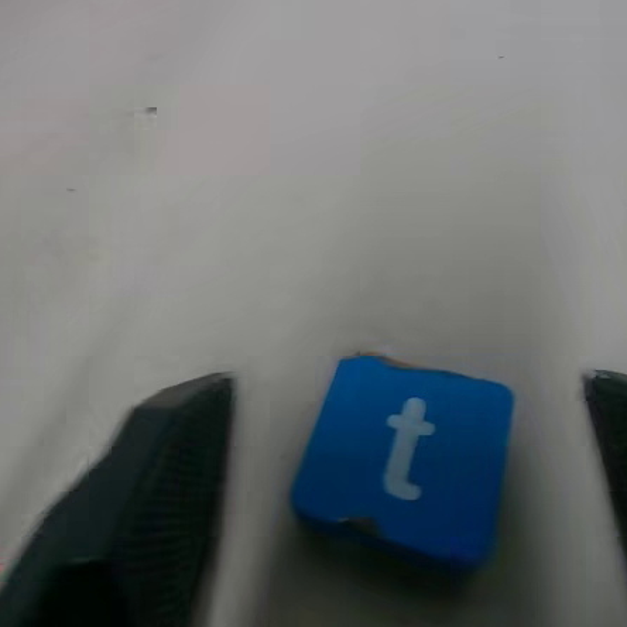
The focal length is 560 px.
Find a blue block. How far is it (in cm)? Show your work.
Position in the image: (403, 468)
Endpoints: (313, 435), (502, 482)
Size in the image = sqrt((502 - 313)^2 + (482 - 435)^2) = 195 px
Real size: about 3.0 cm
Depth = focal length * real size / size in the image = 560 * 3.0 / 195 = 8.6 cm
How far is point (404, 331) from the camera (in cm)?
11.5
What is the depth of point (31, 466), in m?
0.100
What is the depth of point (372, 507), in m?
0.083
